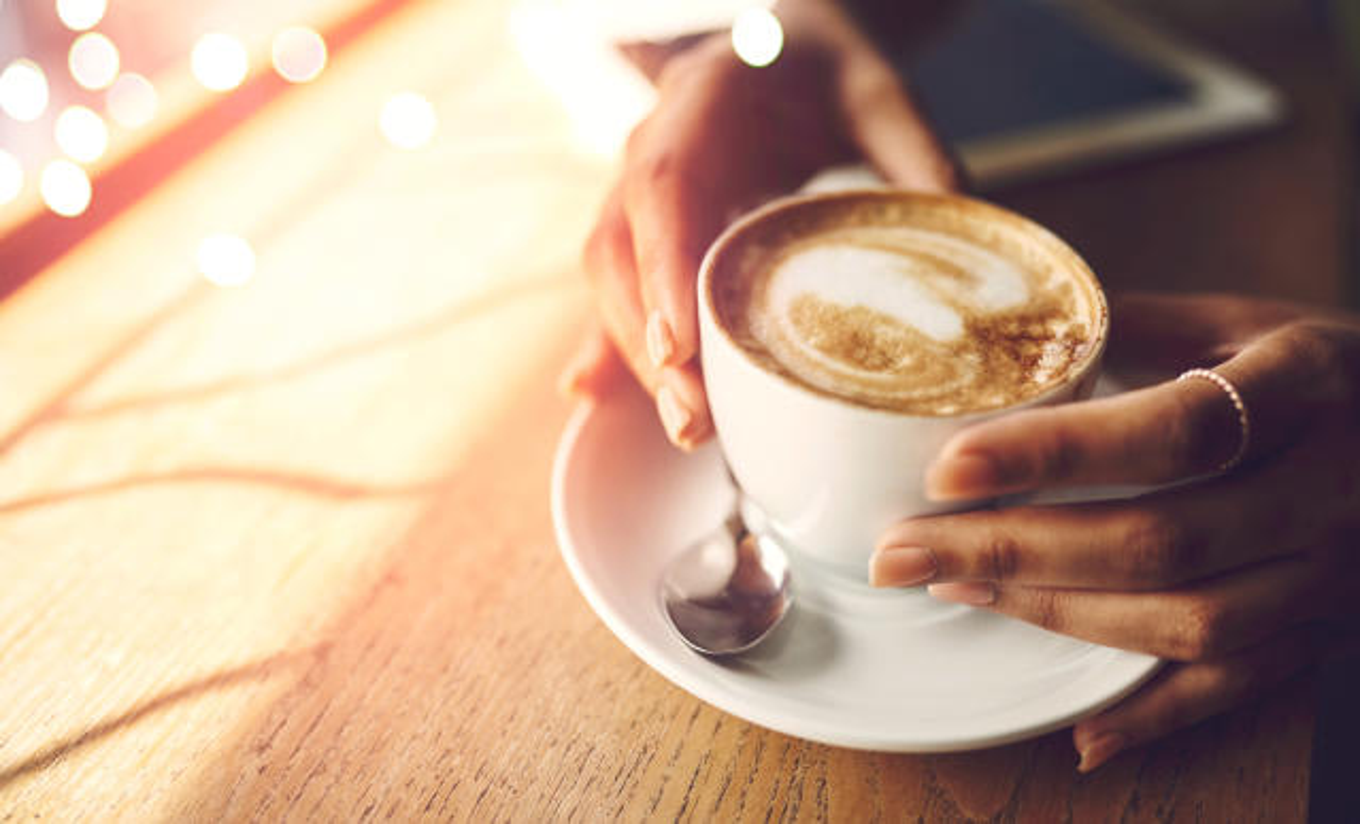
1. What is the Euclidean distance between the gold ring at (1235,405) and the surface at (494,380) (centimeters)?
19.8
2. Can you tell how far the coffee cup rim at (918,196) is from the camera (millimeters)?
328
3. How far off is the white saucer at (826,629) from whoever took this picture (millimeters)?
275
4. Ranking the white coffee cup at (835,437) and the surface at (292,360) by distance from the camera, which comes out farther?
surface at (292,360)
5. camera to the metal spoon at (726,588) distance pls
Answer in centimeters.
27.7
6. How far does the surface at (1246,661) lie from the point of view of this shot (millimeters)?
262
